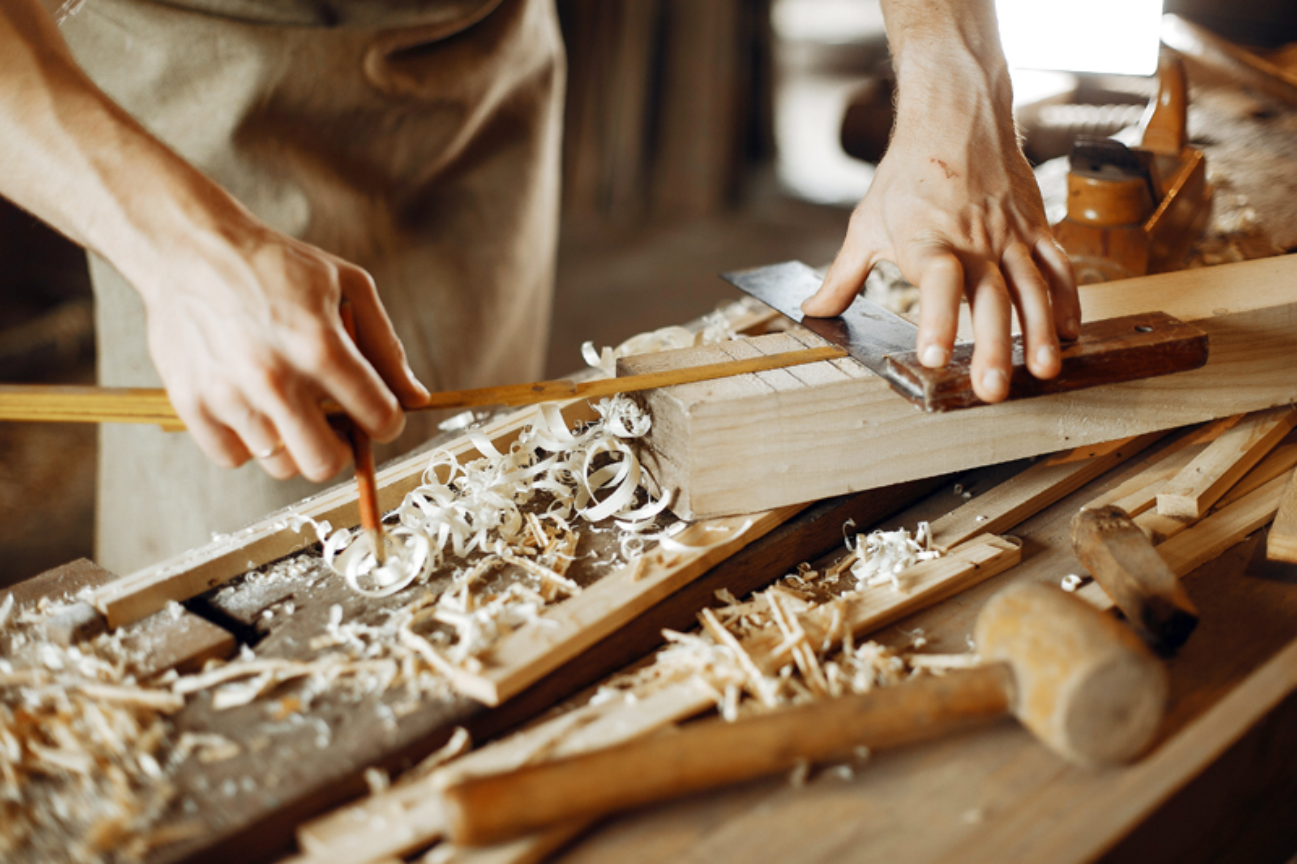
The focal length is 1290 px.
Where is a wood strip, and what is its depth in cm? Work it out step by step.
Pixel: (281, 534)
Edge pixels: (101, 611), (582, 402)
Size in pixels = sqrt((582 - 101)^2 + (611 - 402)^2) = 524 px
Actual size ≈ 26.1 cm
Depth = focal length * actual size / size in pixels = 1290 * 26.1 / 524 = 64.3 cm
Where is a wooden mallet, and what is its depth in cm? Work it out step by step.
Pixel: (1018, 676)
Edge pixels: (449, 812), (1155, 662)
Size in pixels = sqrt((1155 - 449)^2 + (812 - 662)^2) = 722 px
Actual size ≈ 27.8 cm
Depth = focal length * actual size / size in pixels = 1290 * 27.8 / 722 = 49.7 cm
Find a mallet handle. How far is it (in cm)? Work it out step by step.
Pixel: (722, 756)
Edge pixels: (449, 819), (1009, 688)
Size in pixels = sqrt((1009 - 449)^2 + (819 - 688)^2) = 575 px
Actual size ≈ 21.9 cm
Depth = focal length * actual size / size in pixels = 1290 * 21.9 / 575 = 49.1 cm
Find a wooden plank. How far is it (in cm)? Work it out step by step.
Pixel: (629, 722)
Edge pixels: (308, 853), (1014, 547)
Size in pixels = sqrt((1014 - 308)^2 + (853 - 547)^2) = 769 px
Actual size ≈ 32.2 cm
Depth = focal length * actual size / size in pixels = 1290 * 32.2 / 769 = 54.0 cm
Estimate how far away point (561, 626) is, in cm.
57.7
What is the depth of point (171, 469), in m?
0.93
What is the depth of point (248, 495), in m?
0.93
